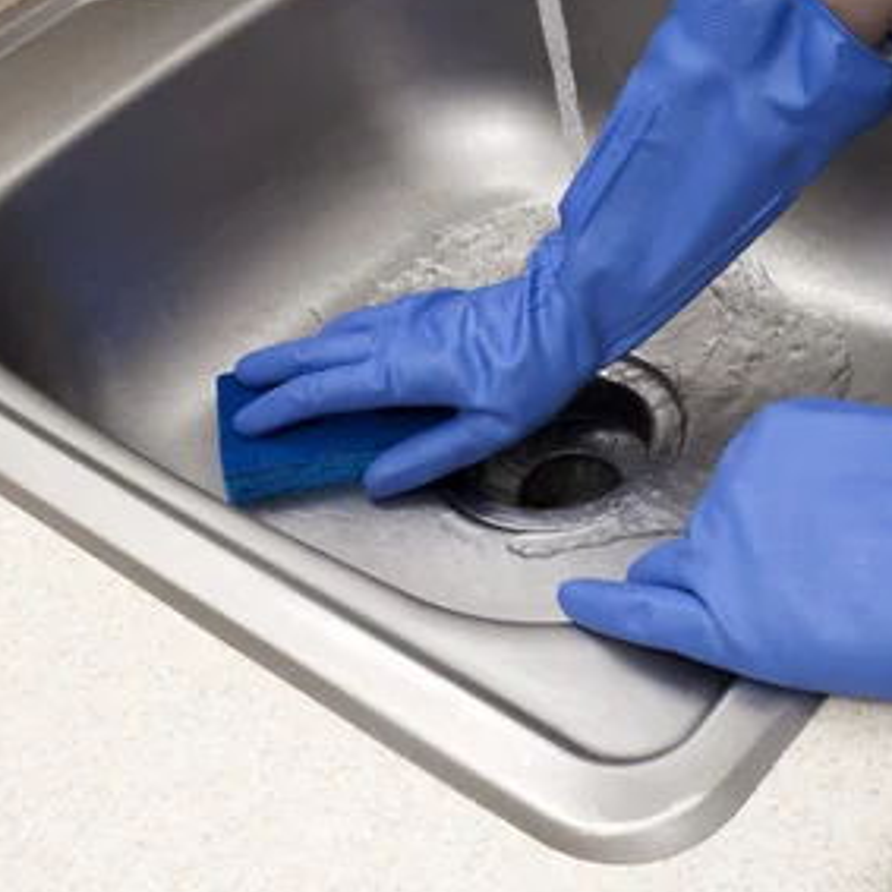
### From the camera's point of view, which is nearer: the sink basin at (474, 193) or the blue sponge? Answer in a sentence.
The blue sponge is nearer.

### Between the blue sponge at (307, 446) and the sink basin at (474, 193), what's the distance? (Unit: centimetres) Tell me briefly.
roughly 21.1 cm

### What is the Euclidean distance between the spot at (256, 304) and the blue rubber glove at (616, 225)? (Unit: centimetres) Tell me briefly.
Approximately 20.5 cm.

### Please compute the straight-line distance between the spot at (360, 515) and the drain strainer at (578, 458). (Unit: centimetres) Tell me briefly.
Straight line: 9.8 cm.

### If I'm looking through this camera, how far away is the blue rubber glove at (616, 225)? (Unit: centimetres) Answer in a sentence.
The blue rubber glove at (616, 225) sits about 98.9 cm away.

### Depth of the drain strainer from the viewer? (Unit: centimetres) Tell me briefly.
Close to 107.7 cm.

